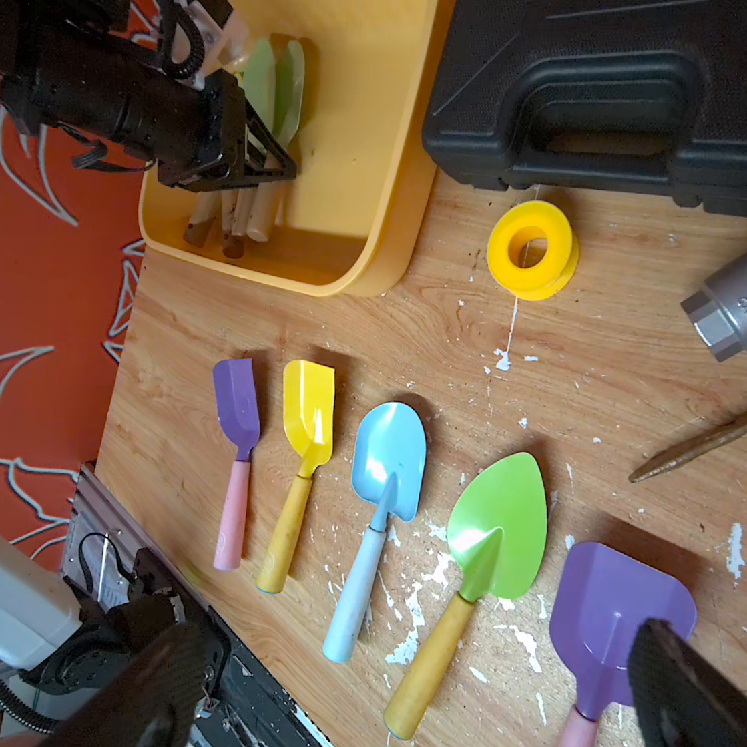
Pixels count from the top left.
If the centre marker had to be moved to sit on the purple blade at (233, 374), should the marker go left or right?

left

After mirroring the image left-to-right, is the purple blade on the left or right side?

right

Would a sideways shift to the camera's right take the gripper away from or toward the yellow shovel?

away from

